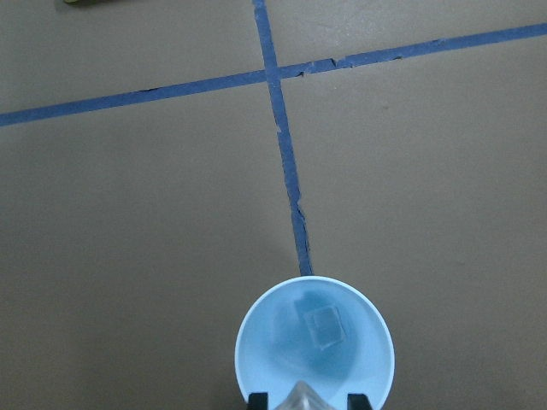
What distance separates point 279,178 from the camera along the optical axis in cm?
29.3

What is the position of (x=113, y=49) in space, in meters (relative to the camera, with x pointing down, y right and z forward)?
(-0.123, -0.128, 0.313)

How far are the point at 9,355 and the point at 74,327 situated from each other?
49mm

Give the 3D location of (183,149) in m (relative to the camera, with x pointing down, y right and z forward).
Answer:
(-0.041, -0.069, 0.299)

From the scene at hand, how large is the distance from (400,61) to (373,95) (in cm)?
3.6

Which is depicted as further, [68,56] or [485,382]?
[68,56]

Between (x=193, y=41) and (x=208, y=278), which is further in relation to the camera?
(x=193, y=41)

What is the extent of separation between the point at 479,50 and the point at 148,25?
0.261m

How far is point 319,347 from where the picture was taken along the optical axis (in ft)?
0.839

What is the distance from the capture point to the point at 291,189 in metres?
0.292

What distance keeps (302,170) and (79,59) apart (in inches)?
7.79

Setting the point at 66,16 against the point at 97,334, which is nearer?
the point at 97,334

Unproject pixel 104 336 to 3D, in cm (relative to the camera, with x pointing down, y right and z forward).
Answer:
(9.3, -12.0, 27.8)

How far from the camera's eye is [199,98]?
0.305 metres

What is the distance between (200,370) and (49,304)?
0.118m

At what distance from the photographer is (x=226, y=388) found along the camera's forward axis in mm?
270

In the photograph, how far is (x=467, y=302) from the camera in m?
0.275

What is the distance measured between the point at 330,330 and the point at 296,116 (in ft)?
0.514

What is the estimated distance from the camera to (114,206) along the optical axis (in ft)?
0.961

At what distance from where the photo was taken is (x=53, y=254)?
0.945 feet

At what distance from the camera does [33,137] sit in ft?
0.994
